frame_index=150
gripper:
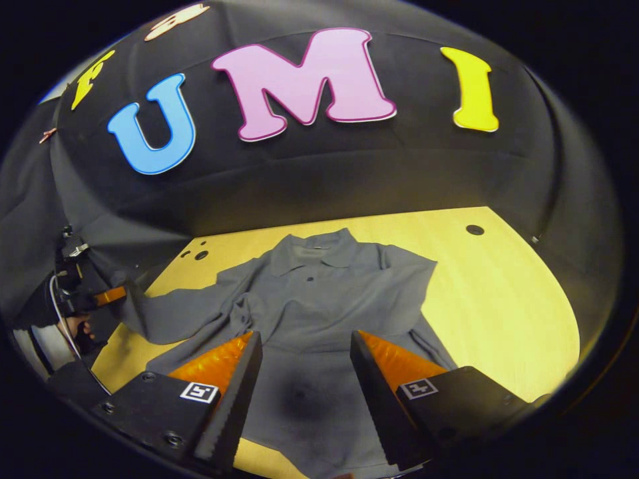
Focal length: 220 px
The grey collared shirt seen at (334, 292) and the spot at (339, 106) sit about 43.8 cm from each other.
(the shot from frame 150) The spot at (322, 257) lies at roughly 50.8 cm from the camera.
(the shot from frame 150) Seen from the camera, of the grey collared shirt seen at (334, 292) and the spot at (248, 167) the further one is the spot at (248, 167).
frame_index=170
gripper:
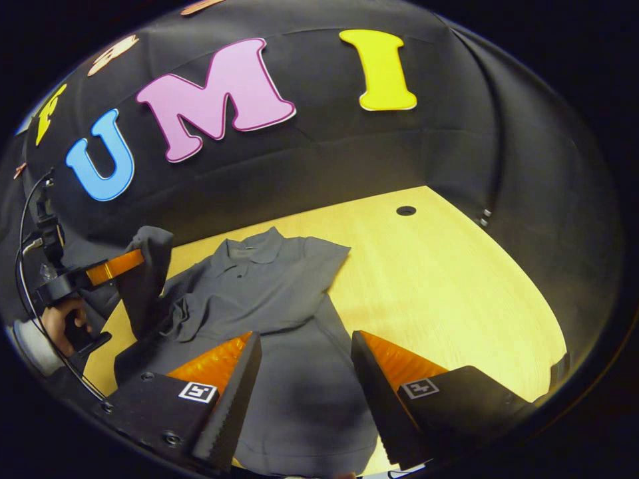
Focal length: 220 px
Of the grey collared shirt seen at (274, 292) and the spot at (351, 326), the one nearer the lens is the spot at (351, 326).
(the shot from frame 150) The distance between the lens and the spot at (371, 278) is 40.6 cm.
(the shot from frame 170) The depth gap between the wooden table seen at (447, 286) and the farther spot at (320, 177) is 26.9 cm.
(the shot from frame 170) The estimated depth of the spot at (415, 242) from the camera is 44.0 cm.
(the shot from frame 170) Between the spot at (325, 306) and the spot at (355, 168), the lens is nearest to the spot at (325, 306).
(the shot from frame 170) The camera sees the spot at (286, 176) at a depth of 56.0 cm.
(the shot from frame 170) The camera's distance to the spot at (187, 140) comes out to 40.6 cm.
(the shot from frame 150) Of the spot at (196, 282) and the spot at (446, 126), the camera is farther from the spot at (196, 282).
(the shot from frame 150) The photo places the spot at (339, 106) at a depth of 37.3 cm.
